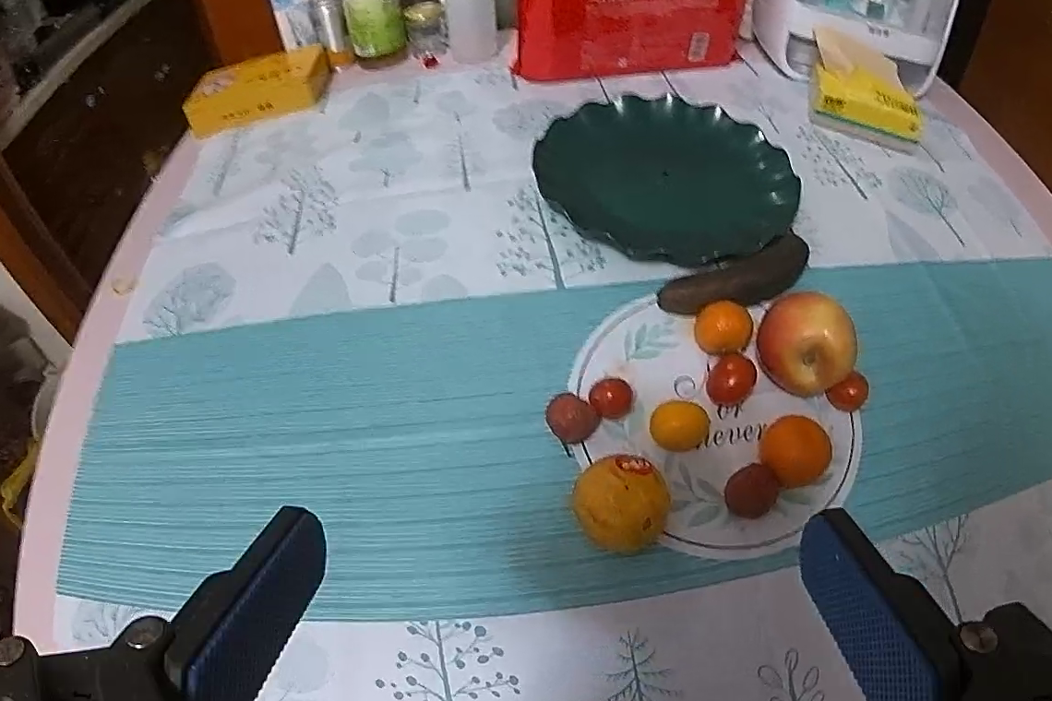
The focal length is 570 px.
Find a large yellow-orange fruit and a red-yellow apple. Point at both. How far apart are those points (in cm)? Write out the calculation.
Large yellow-orange fruit: pixel (623, 499), depth ≈ 31.4 cm
Red-yellow apple: pixel (807, 337), depth ≈ 37.0 cm
Difference in the image plane ≈ 16.7 cm
Depth difference = 37.0 − 31.4 = 5.6 cm
Total distance = √(difference in the image plane² + depth difference²) = √(16.7² + 5.6²) = 17.6 cm
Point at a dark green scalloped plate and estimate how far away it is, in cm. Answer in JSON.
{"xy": [659, 178], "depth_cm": 52.7}
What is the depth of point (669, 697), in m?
0.288
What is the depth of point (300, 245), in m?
0.488
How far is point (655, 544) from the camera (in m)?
0.343
